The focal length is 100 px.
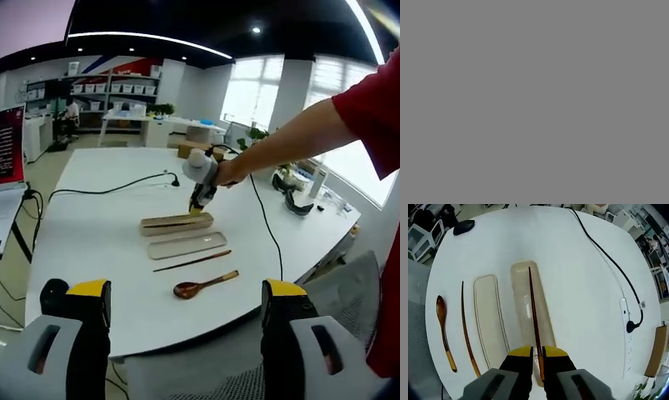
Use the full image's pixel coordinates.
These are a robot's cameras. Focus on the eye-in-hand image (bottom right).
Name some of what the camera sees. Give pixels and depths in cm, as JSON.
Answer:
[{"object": "chopstick", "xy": [535, 315], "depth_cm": 18.3}]

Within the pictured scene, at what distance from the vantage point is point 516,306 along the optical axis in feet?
0.602

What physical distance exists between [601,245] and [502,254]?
32.9cm

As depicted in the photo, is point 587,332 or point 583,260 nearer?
point 587,332

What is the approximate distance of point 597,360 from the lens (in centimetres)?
17.7

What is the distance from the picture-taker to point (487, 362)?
0.153 meters

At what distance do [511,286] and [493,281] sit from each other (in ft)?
0.140

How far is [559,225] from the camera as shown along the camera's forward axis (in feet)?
0.827

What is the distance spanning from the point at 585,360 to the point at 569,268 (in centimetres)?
21.4

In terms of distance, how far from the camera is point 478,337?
0.532ft

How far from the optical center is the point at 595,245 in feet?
0.827

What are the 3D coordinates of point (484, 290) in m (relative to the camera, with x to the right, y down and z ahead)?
(-0.111, -0.025, 0.183)

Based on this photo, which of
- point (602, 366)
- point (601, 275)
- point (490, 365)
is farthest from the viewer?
point (601, 275)

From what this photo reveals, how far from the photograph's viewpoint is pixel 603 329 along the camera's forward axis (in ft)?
0.638

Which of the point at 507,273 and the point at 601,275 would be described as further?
the point at 601,275

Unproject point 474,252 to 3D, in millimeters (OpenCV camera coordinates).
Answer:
(-168, -133, 201)

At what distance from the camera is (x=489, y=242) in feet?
0.691

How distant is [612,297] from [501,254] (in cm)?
30.5
